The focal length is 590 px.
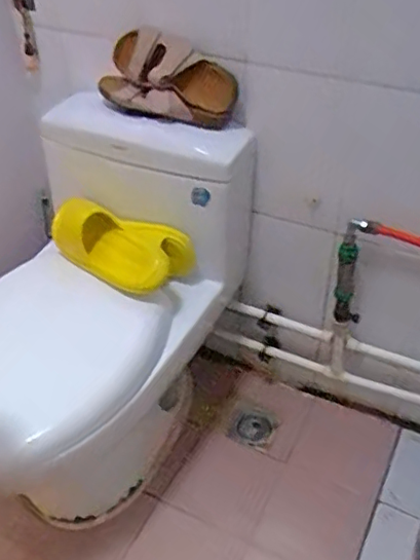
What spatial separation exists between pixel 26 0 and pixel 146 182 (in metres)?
0.387

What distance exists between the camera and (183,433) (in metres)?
1.226

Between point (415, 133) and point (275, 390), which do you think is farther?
point (275, 390)

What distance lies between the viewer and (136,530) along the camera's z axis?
44.52 inches

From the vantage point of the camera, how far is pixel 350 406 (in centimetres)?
133.3

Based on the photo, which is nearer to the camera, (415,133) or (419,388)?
(415,133)

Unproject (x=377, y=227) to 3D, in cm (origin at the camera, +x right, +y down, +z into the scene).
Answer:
(29.0, -9.1, 101.3)

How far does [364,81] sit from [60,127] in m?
0.580

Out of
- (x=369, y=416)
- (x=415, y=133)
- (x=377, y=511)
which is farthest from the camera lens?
(x=369, y=416)

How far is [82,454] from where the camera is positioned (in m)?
1.203

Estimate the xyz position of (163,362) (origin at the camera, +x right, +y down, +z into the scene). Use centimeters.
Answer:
(-9.5, 16.9, 120.5)

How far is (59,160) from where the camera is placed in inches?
46.67

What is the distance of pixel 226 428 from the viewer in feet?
4.428

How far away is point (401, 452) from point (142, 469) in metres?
0.544

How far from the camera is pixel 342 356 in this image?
122.5cm

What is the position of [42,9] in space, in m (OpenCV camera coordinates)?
(-0.301, -0.486, 1.063)

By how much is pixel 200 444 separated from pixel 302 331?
12.53 inches

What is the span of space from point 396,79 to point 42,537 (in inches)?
40.86

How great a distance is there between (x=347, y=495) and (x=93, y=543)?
0.519 m

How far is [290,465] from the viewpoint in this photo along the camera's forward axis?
1284 millimetres

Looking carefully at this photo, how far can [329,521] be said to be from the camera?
1176mm

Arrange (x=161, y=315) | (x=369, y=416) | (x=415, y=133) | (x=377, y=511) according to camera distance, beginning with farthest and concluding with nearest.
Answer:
(x=369, y=416) → (x=377, y=511) → (x=161, y=315) → (x=415, y=133)

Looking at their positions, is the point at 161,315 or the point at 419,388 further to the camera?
the point at 419,388
